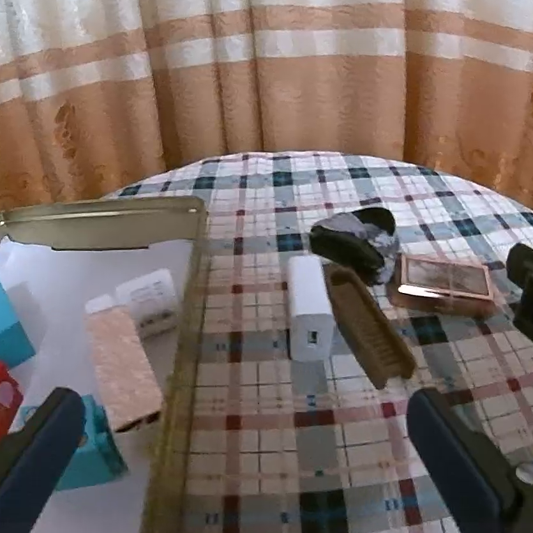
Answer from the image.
Q1. If the image were rotated by four quarter turns, would the pale patterned bar at (122, 371) sit on the right or left?
A1. left

Q2. After turning the printed photo 180 degrees, which side of the brown comb-like bar at (374, 329) is the pale patterned bar at (122, 371) on, right or left?
A2. right

Q3. Where, left or right, would the brown comb-like bar at (374, 329) be in a left-right mirrored copy of the picture?
A3. left

